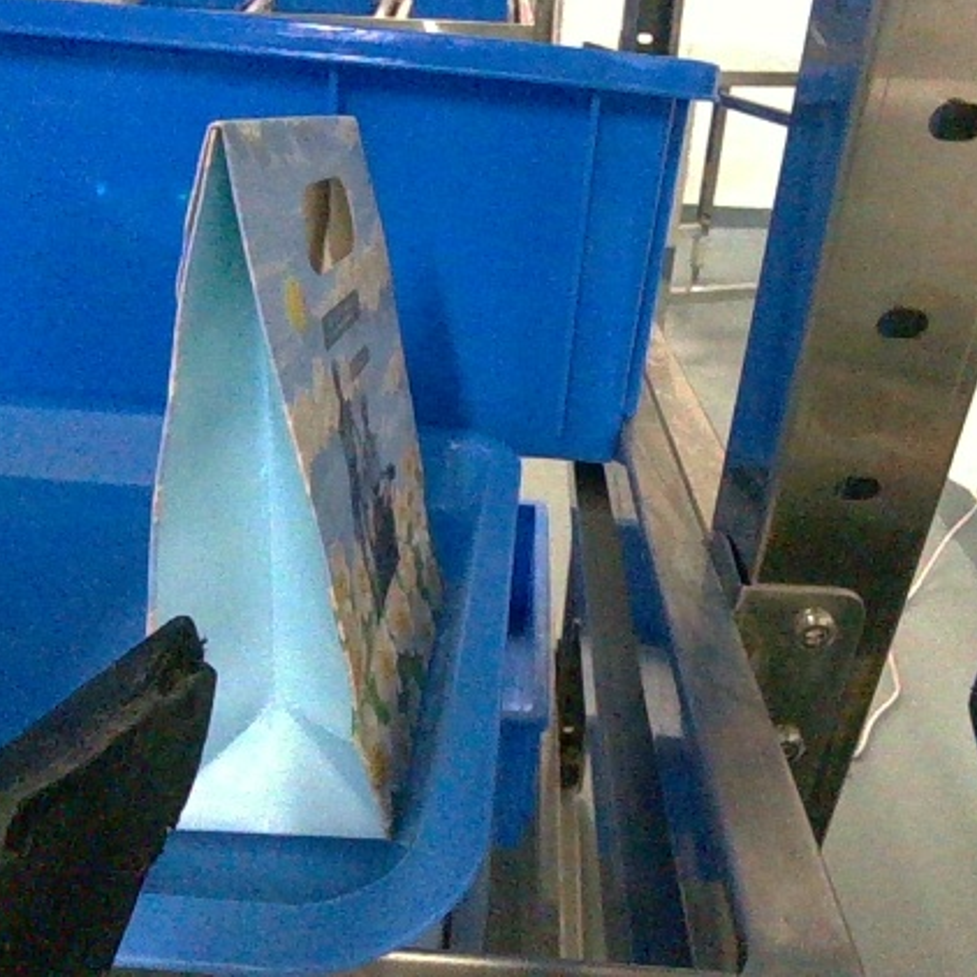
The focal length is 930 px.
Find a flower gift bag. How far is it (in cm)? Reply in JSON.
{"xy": [292, 547], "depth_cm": 19.9}
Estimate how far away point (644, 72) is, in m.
0.349
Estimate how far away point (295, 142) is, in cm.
20.1
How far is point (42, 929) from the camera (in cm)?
7.1
